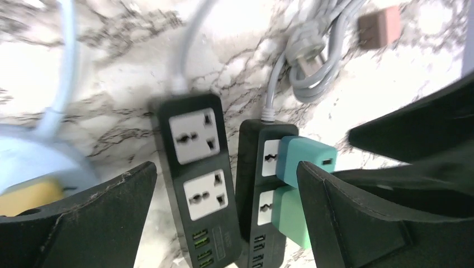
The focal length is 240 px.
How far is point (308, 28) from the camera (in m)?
0.217
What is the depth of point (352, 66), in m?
0.304
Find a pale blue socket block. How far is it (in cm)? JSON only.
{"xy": [300, 149], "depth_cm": 19.8}
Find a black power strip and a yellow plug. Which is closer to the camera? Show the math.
Black power strip: pixel (193, 139), depth ≈ 17.8 cm
Yellow plug: pixel (33, 194), depth ≈ 11.5 cm
Depths: 11.5 < 17.8
Closer to the camera: yellow plug
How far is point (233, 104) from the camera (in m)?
0.225
